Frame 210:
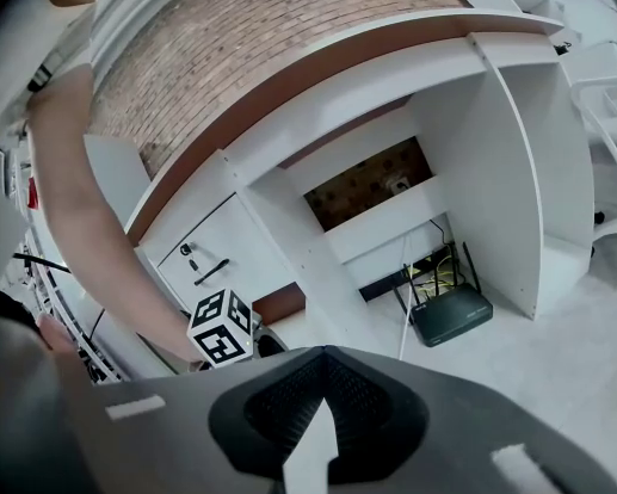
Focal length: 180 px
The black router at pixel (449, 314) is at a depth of 474 mm.
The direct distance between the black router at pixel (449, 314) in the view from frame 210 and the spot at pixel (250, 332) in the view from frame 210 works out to 610 mm.
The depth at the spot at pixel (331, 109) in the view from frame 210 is 240 mm.
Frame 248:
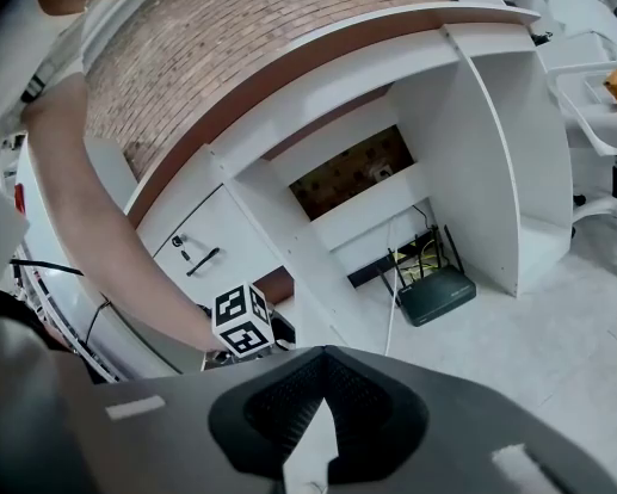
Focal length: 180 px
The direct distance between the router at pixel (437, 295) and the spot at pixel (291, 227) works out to 536 mm.
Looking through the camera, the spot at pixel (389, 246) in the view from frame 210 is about 765 mm away.
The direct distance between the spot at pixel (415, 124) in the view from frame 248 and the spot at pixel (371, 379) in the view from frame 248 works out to 699 mm.
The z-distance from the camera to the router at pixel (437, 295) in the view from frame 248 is 519 mm.
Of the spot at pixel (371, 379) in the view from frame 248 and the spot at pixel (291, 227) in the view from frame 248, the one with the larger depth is the spot at pixel (291, 227) in the view from frame 248.
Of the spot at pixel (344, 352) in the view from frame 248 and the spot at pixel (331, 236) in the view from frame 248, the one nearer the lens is the spot at pixel (344, 352) in the view from frame 248.
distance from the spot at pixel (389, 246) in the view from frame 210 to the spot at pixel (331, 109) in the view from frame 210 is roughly 656 mm
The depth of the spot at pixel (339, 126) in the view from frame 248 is 602 mm.
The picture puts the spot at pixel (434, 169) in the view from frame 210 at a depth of 571 mm.
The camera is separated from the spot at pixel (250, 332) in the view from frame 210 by 233 mm.
